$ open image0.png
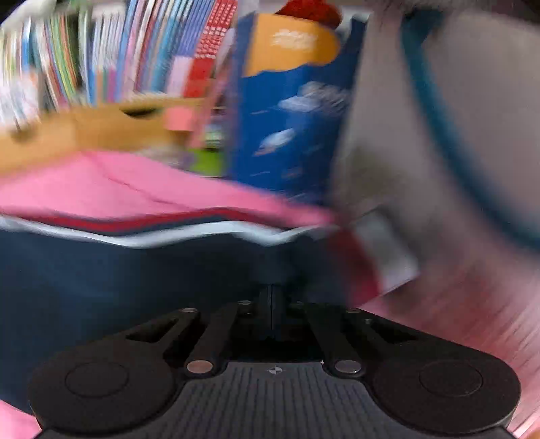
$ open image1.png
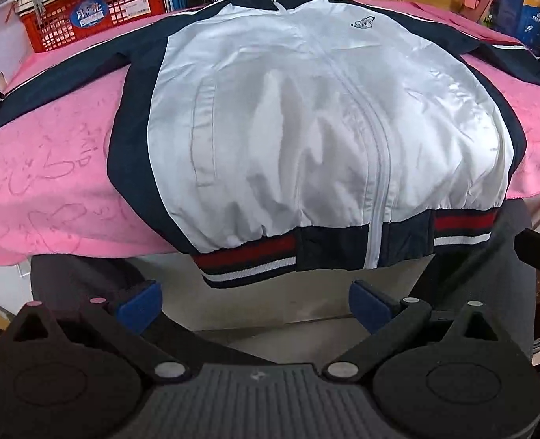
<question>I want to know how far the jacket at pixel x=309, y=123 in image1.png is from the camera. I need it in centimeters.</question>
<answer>21.0 cm.</answer>
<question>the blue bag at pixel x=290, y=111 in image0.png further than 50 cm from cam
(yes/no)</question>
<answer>No.</answer>
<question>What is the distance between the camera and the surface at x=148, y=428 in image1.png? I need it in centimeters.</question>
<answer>4.0 cm.</answer>
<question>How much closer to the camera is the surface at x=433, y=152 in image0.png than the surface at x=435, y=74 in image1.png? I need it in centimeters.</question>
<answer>15.6 cm.</answer>
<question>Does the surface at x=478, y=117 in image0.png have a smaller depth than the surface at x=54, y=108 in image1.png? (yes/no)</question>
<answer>Yes.</answer>
